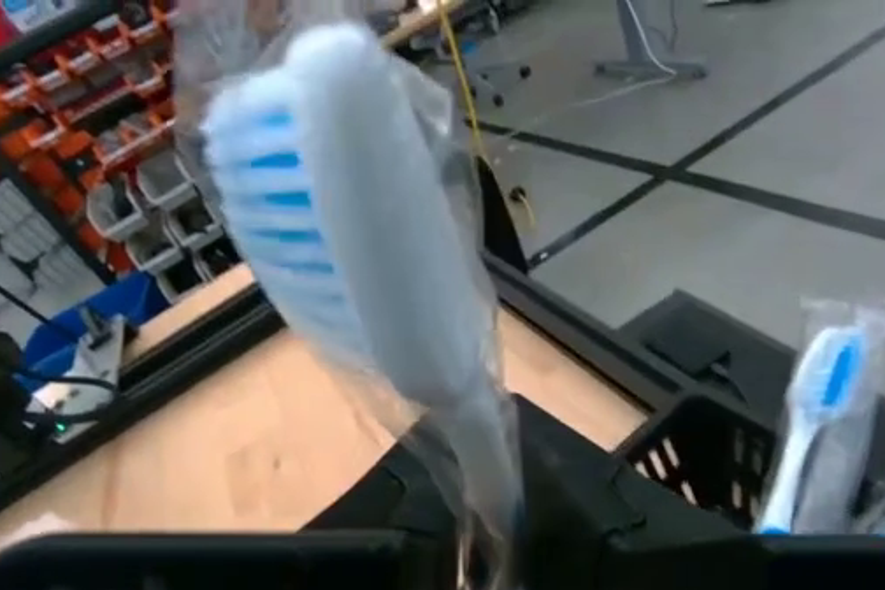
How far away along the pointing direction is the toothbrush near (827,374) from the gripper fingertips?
About 1.9 inches.
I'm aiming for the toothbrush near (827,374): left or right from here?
Right.
